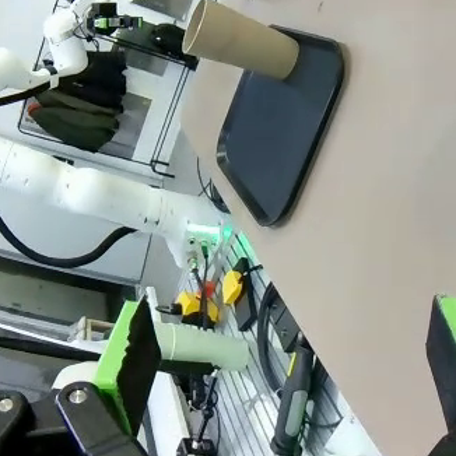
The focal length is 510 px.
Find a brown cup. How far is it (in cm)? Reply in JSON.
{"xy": [223, 34], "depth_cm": 67.9}
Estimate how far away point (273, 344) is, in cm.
87.6
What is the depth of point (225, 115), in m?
0.921
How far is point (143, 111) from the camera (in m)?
4.488
